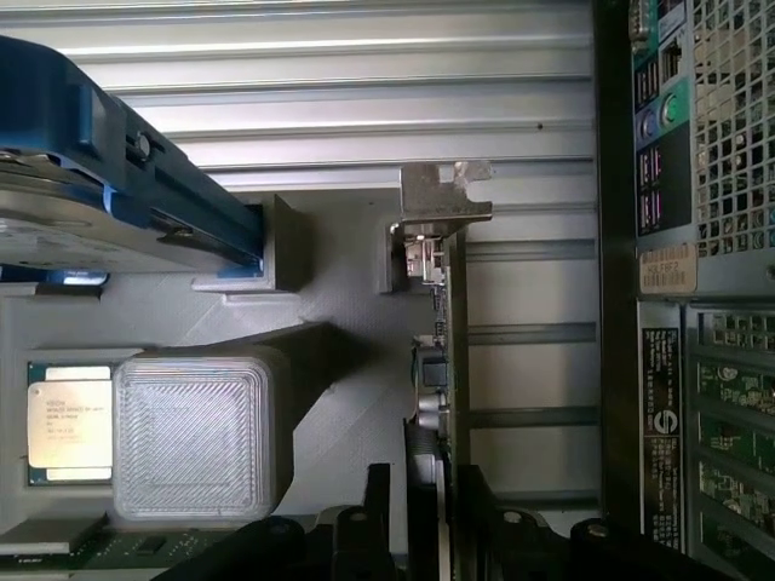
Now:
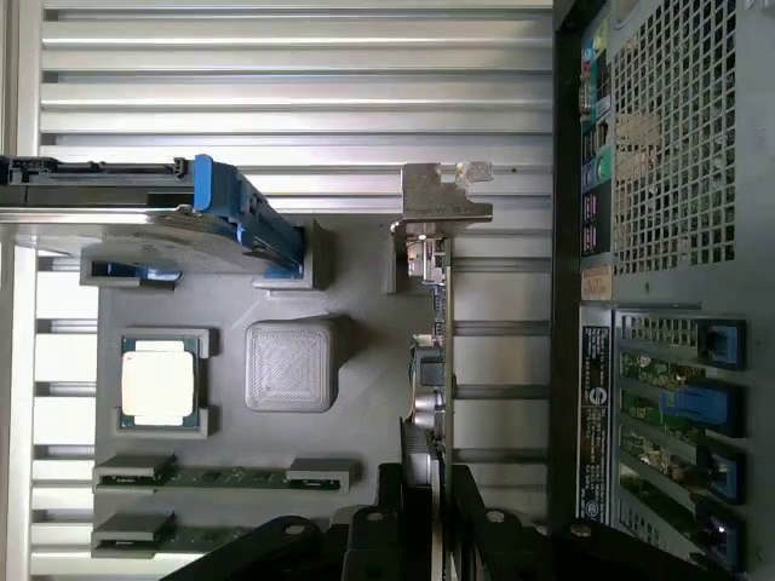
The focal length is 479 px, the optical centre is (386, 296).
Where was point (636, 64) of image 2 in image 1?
out of view
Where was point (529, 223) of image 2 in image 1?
[566, 194]
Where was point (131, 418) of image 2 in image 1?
[42, 471]
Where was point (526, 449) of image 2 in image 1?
[569, 491]
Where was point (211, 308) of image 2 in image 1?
[150, 319]
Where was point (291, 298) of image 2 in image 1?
[253, 303]
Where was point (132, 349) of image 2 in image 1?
[41, 378]
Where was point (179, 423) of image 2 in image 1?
[107, 475]
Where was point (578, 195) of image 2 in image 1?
[630, 154]
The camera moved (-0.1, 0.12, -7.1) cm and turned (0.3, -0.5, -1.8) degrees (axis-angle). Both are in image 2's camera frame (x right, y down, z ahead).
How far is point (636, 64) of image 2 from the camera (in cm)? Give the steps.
Match in image 1: out of view, so can't triangulate
Depth ≈ 21.7 cm
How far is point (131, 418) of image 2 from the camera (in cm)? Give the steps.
Match in image 1: (42, 471)
Lens distortion: small
Without the rotation = (42, 471) rotated by (-0.3, 0.5, 1.8) degrees = (42, 462)
Parallax in x = 42 − 131 = -89 px
Pixels from centre = 42 − 386 = -344 px
Depth = (focal length × move right − pixels from centre × move ahead) / parallax = (479 × (-0.1) − (-344) × (-7.1)) / (-89) = (-47.9 − 2442.4) / (-89) = -2490.3 / (-89) = 28.0 cm
